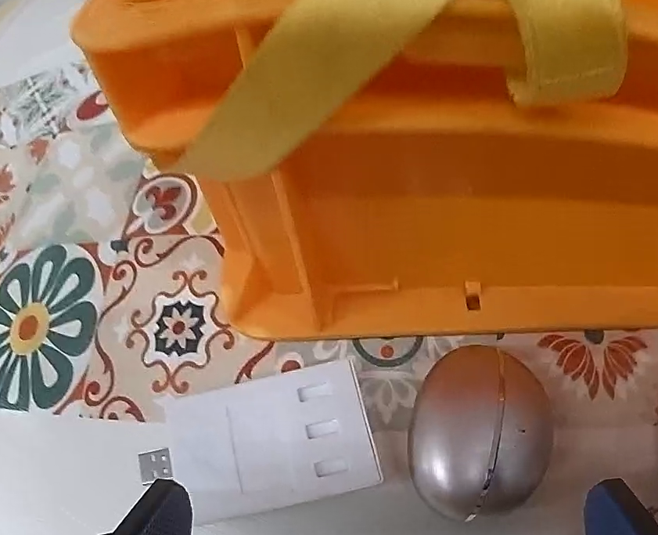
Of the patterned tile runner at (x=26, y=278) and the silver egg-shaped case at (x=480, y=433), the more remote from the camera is the patterned tile runner.
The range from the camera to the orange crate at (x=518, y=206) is 139 mm.
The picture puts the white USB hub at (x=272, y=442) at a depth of 162 mm.
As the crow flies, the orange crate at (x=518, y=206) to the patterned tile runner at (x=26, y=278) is 250 mm.
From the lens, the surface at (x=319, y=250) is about 163 mm away.
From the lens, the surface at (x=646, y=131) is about 91 mm away.
